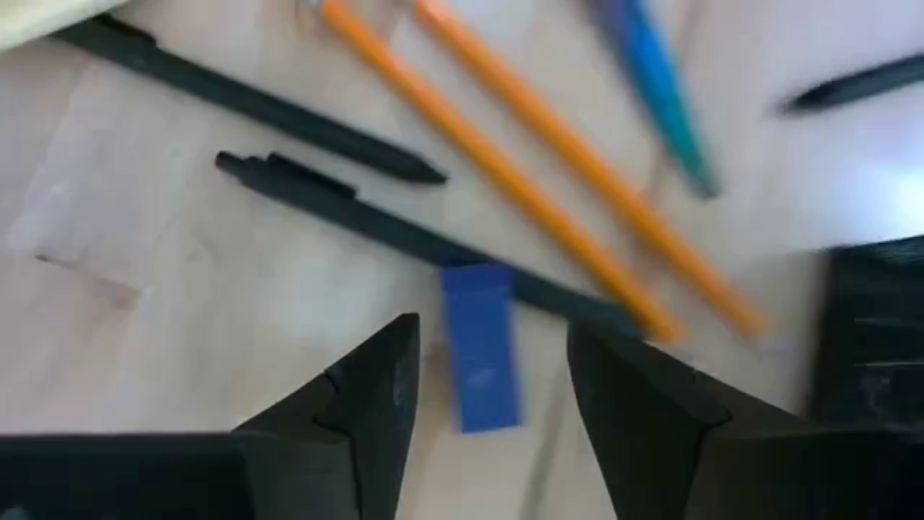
1. Hauling the slim black pen at column 113, row 41 over to the blue block at column 477, row 286, which side of the slim black pen at column 113, row 41 is the trailing side, left or right?
left
2. If this photo were printed on thin paper, held up to a light and viewed from the back, on which side would the slim black pen at column 113, row 41 be: left or right?
right
